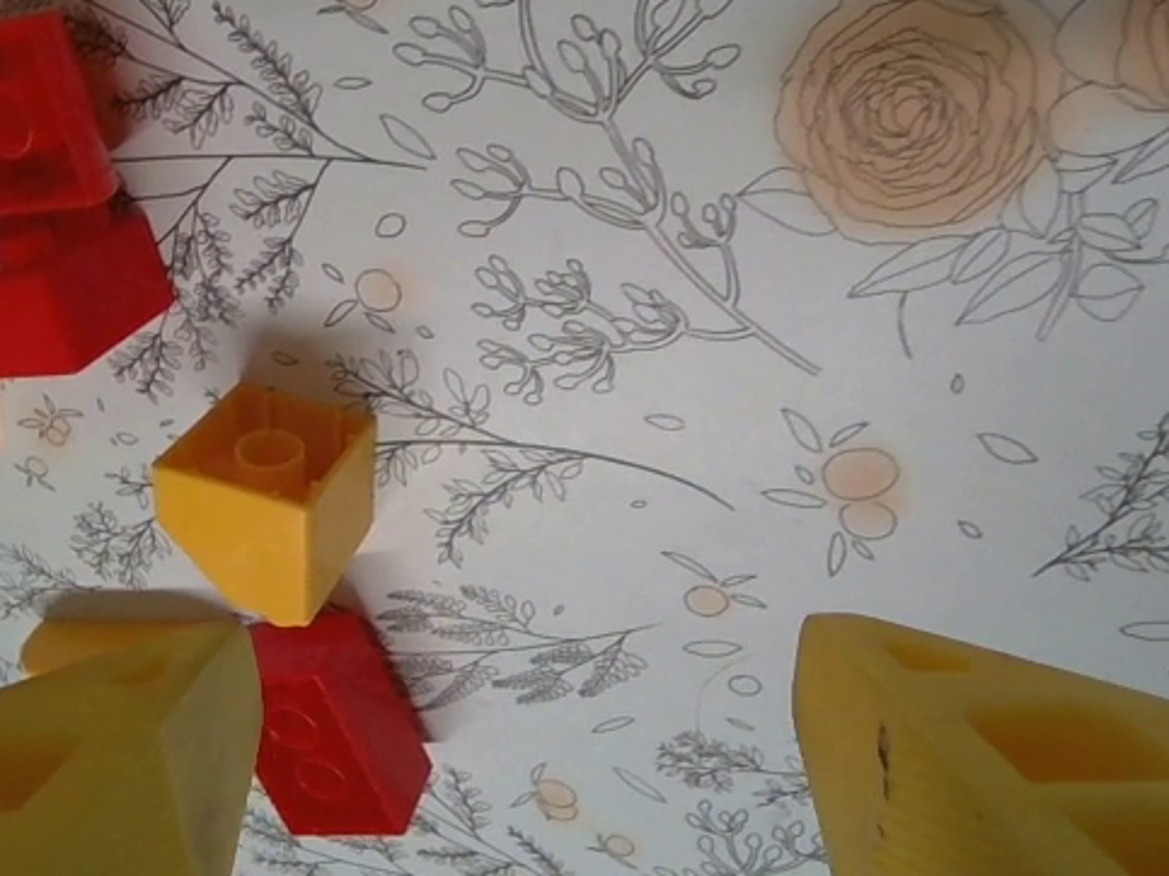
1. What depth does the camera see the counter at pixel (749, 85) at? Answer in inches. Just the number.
5.8
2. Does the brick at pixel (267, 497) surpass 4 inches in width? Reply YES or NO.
NO
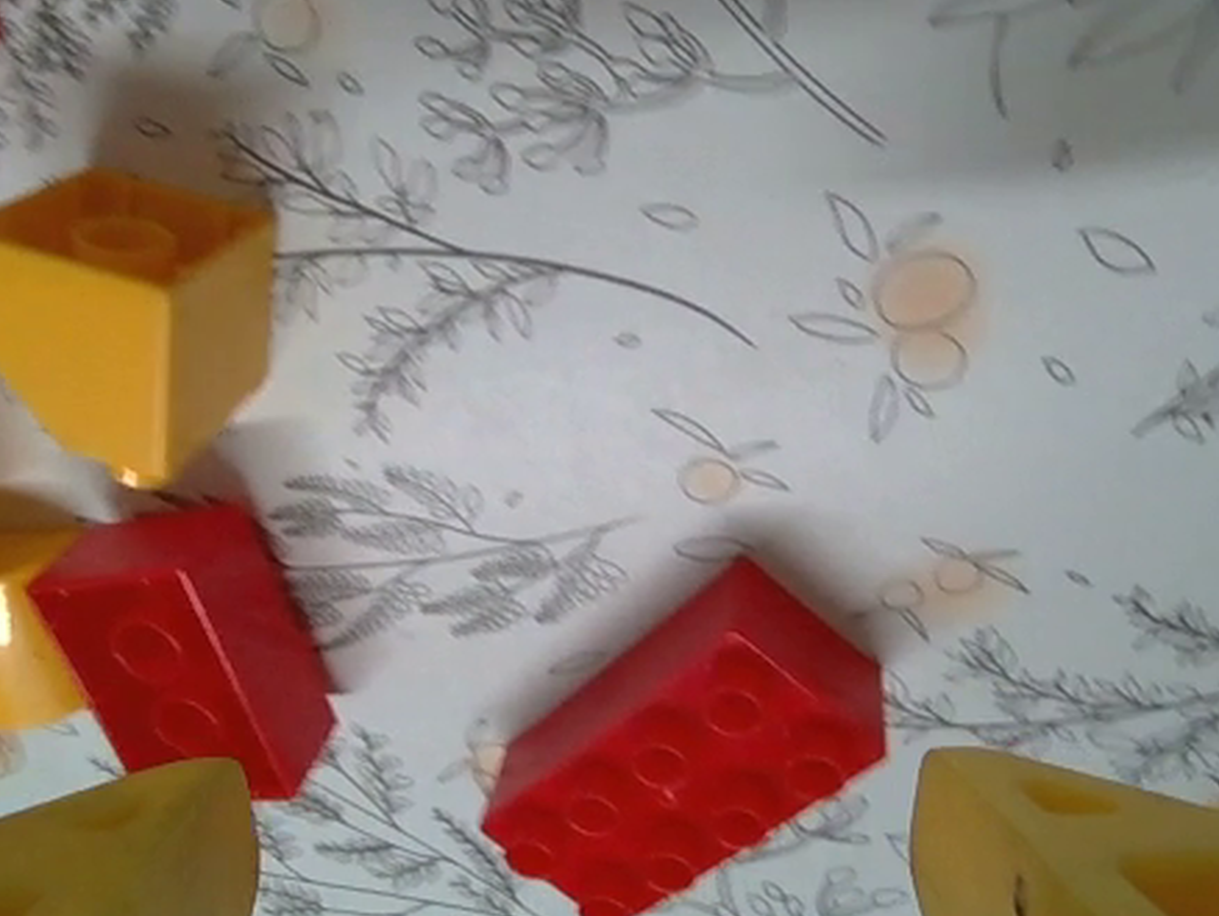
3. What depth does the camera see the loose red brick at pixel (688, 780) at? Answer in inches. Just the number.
6.5
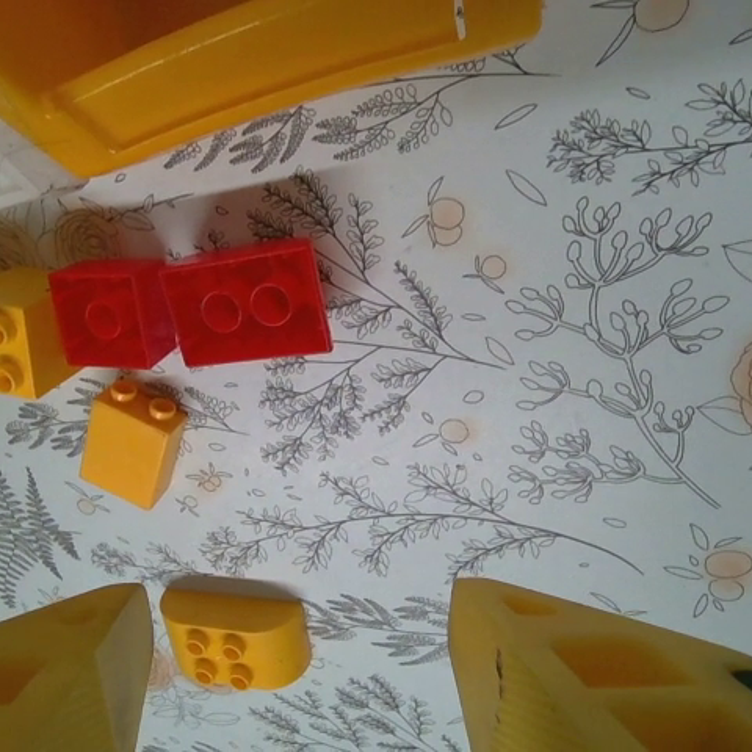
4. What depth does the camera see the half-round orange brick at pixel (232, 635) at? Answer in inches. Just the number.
9.5
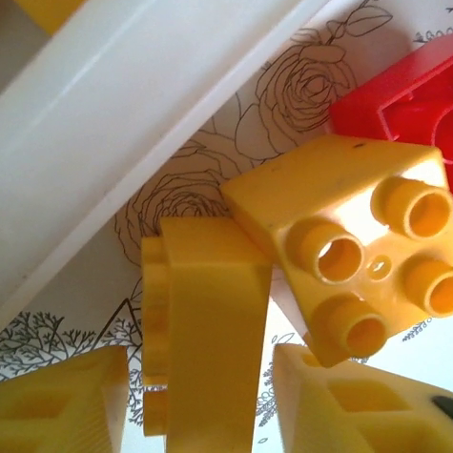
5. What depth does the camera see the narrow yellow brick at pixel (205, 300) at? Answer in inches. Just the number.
2.7
